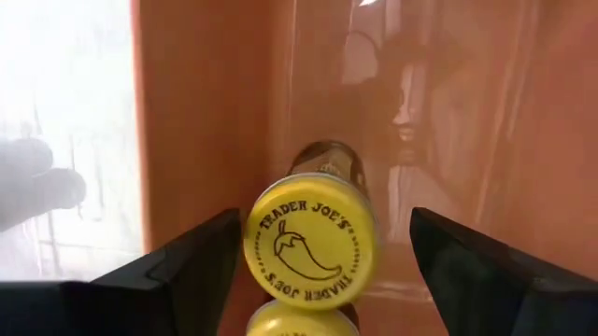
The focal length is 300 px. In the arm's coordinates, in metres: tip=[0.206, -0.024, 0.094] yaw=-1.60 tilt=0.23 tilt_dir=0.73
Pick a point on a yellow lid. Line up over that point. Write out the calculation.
Yellow lid: pixel (310, 239)
Spot straight below the gripper: (328, 223)
Error right in the image ≈ -0.005 m
Error up in the image ≈ -0.001 m
Image right, in the arm's axes = (cos(yaw), sin(yaw)) = (cos(-1.60), sin(-1.60)) = (-0.029, -1.000)
Image up, in the arm's axes = (-sin(yaw), cos(yaw)) = (1.000, -0.029)
Move = error right × image right + error up × image up = -0.005 × (-0.029, -1.000) + (-0.001) × (1.000, -0.029) = (-0.001, 0.005) m
Goal = tip + move = (0.206, -0.024) + (-0.001, 0.005) = (0.205, -0.019) m
Length of the move = √((-0.001)² + 0.005²) = 0.005 m
Lined up before moving (within 0.02 m)? 0.005 < 0.02, so yes
